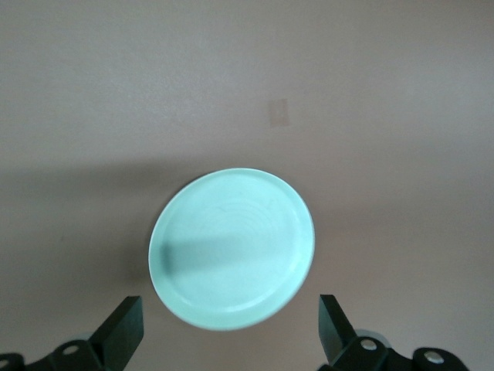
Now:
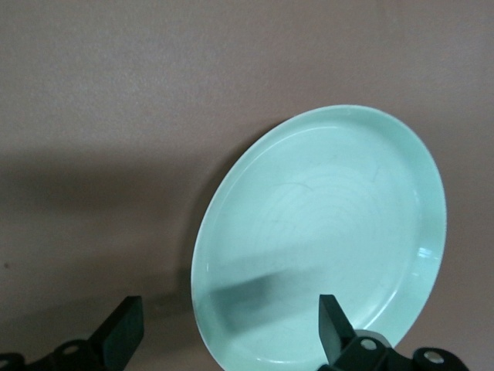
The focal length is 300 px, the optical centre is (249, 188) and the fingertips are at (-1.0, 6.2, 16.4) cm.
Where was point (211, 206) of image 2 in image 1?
[162, 216]
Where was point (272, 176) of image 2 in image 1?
[201, 202]
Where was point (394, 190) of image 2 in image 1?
[282, 213]
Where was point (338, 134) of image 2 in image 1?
[244, 181]
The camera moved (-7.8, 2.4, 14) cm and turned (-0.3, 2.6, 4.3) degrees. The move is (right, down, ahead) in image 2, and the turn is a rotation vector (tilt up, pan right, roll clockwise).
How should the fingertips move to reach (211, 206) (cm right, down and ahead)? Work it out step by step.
In image 1: (162, 216)
Lens distortion: small
With the camera's turn undone = (162, 216) rotated by (0.3, -2.6, -4.3) degrees = (149, 222)
Parallax in x = 149 - 211 = -62 px
Pixels from centre = 149 - 249 = -100 px
Depth = (focal length * move right - pixels from centre * move ahead) / parallax = (300 * (-7.8) - (-100) * 14) / (-62) = (-2340 - (-1400)) / (-62) = -940 / (-62) = 15.2 cm
Right of the camera = (x - centre x) * depth / focal length = (211 - 249) * 15.2 / 300 = -1.9 cm
Down from the camera = (y - centre y) * depth / focal length = (206 - 188) * 15.2 / 300 = 0.9 cm
Offset = (right, down, depth) - fingertips = (-1.9, 0.9, 15.2) - (-1.0, 6.2, 16.4) = (-0.9, -5.3, -1.2) cm
Between the fingers? no
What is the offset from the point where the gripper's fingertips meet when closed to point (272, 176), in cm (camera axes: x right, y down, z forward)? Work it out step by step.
In image 1: (201, 202)
Lens distortion: small
With the camera's turn undone = (201, 202) rotated by (0.3, -2.6, -4.3) degrees = (188, 205)
Parallax in x = 188 - 272 = -84 px
Pixels from centre = 188 - 249 = -61 px
Depth = (focal length * move right - pixels from centre * move ahead) / parallax = (300 * (-7.8) - (-61) * 14) / (-84) = (-2340 - (-854)) / (-84) = -1486 / (-84) = 17.7 cm
Right of the camera = (x - centre x) * depth / focal length = (272 - 249) * 17.7 / 300 = 1.4 cm
Down from the camera = (y - centre y) * depth / focal length = (176 - 188) * 17.7 / 300 = -0.7 cm
Offset = (right, down, depth) - fingertips = (1.4, -0.7, 17.7) - (-1.0, 6.2, 16.4) = (2.4, -6.9, 1.3) cm
Between the fingers? no
